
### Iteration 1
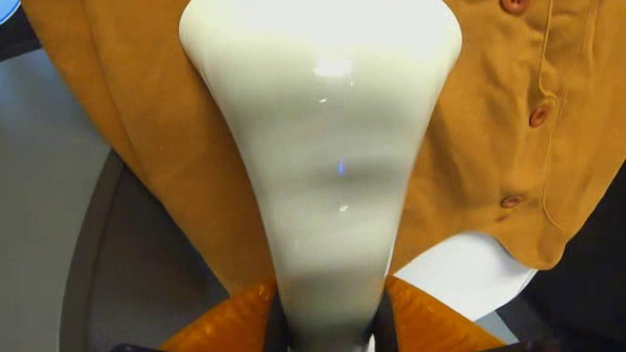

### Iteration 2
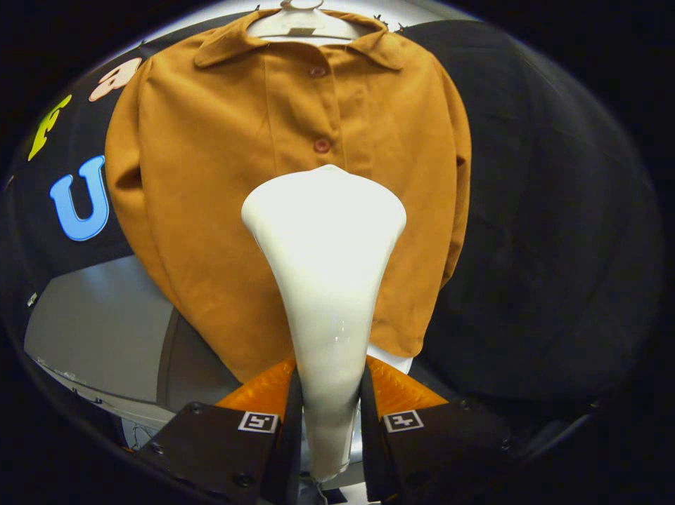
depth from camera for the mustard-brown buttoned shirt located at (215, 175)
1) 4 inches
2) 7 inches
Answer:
2
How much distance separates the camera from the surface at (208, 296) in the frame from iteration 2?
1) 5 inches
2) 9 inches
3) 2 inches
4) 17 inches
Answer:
2
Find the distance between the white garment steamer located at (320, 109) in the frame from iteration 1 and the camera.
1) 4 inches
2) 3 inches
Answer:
1
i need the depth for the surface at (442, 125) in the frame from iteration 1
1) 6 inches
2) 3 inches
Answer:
1
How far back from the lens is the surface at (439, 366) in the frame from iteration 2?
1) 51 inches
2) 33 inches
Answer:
2
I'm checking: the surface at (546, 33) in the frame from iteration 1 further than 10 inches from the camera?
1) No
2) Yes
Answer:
1
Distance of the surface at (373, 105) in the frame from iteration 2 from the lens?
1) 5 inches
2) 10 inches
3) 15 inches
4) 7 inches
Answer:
4
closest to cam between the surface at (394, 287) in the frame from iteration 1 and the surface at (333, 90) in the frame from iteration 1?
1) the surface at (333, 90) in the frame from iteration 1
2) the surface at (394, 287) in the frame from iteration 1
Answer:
1
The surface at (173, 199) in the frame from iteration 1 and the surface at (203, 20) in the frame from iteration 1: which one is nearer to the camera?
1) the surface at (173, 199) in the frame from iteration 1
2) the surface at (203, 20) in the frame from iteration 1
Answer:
2
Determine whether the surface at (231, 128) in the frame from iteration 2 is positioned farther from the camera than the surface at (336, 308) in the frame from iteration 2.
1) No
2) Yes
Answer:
2
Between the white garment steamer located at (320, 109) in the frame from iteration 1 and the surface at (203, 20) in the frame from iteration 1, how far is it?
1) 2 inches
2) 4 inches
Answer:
1
